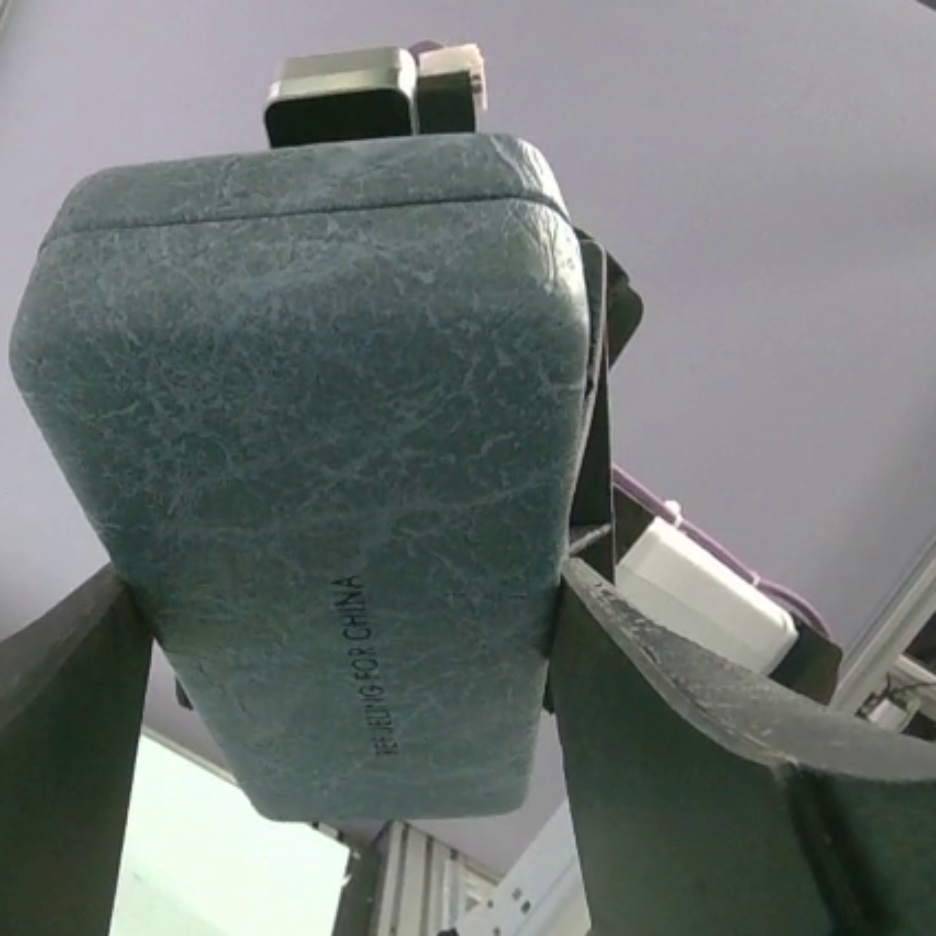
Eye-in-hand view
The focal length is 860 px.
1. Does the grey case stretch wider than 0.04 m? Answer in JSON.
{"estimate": true}
